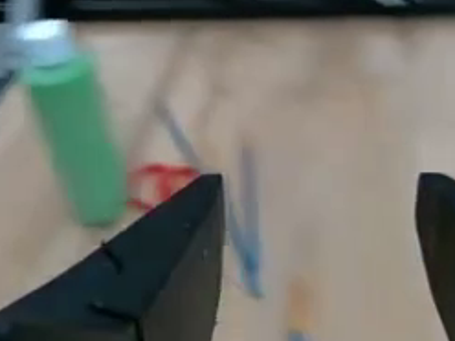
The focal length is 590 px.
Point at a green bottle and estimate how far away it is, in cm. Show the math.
Pixel: (57, 74)
Edge pixels: (41, 134), (104, 110)
Apparent span = sqrt((104 - 41)^2 + (134 - 110)^2) = 67 px
True span ≈ 4.6 cm
Distance from the camera = focal length * true span / apparent span = 590 * 4.6 / 67 = 40.5 cm
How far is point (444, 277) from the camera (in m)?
0.09
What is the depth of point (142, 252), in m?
0.07
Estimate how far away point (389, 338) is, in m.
0.36
